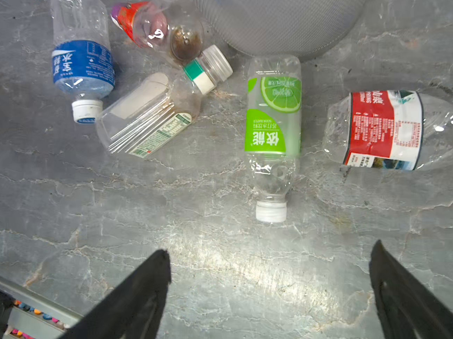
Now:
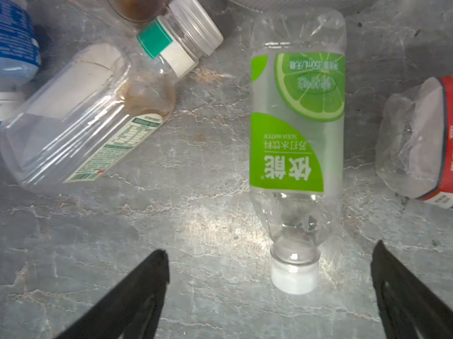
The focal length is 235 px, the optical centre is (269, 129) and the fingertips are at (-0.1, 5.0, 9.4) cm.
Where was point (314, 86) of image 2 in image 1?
[281, 93]
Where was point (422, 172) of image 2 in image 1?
[341, 142]
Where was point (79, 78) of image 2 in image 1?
[148, 89]
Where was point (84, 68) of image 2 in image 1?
[152, 84]
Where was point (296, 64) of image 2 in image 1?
[271, 82]
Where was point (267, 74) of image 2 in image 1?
[256, 87]
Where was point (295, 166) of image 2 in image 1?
[269, 137]
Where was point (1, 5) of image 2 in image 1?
[102, 49]
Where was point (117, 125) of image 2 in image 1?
[168, 117]
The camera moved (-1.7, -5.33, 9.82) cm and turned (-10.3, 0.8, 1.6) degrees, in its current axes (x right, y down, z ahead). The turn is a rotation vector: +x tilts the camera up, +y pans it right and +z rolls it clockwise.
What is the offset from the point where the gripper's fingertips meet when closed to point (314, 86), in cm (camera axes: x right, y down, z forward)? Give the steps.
Match in image 1: (281, 93)
Lens distortion: small
Corrected for the turn = (281, 93) rotated by (10.3, -0.8, -1.6) degrees = (277, 48)
Parallax in y = 48 - 86 = -38 px
Pixels from centre = 48 - 129 = -81 px
Depth = (focal length * move down - pixels from centre * move ahead) / parallax = (235 * (-5.33) - (-81) * 9.82) / (-38) = (-1252.55 - (-795.42)) / (-38) = -457.13 / (-38) = 12.0 cm
Right of the camera = (x - centre x) * depth / focal length = (314 - 269) * 12.0 / 235 = 2.3 cm
Down from the camera = (y - centre y) * depth / focal length = (86 - 129) * 12.0 / 235 = -2.2 cm
From the fingertips = (right, down, depth) - fingertips = (2.3, -2.2, 12.0) - (-0.1, 5.0, 9.4) = (2.4, -7.2, 2.6) cm
Between the fingers? no
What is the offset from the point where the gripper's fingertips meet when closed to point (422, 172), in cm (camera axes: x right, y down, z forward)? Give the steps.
Match in image 1: (341, 142)
Lens distortion: small
Corrected for the turn = (341, 142) rotated by (10.3, -0.8, -1.6) degrees = (338, 98)
Parallax in x = 338 - 422 = -84 px
Pixels from centre = 338 - 269 = 69 px
Depth = (focal length * move right - pixels from centre * move ahead) / parallax = (235 * (-1.7) - 69 * 9.82) / (-84) = (-399.5 - 677.58) / (-84) = -1077.08 / (-84) = 12.8 cm
Right of the camera: about 8.3 cm
Down from the camera: about 2.2 cm
From the fingertips = (right, down, depth) - fingertips = (8.3, 2.2, 12.8) - (-0.1, 5.0, 9.4) = (8.4, -2.8, 3.4) cm
Between the fingers? no
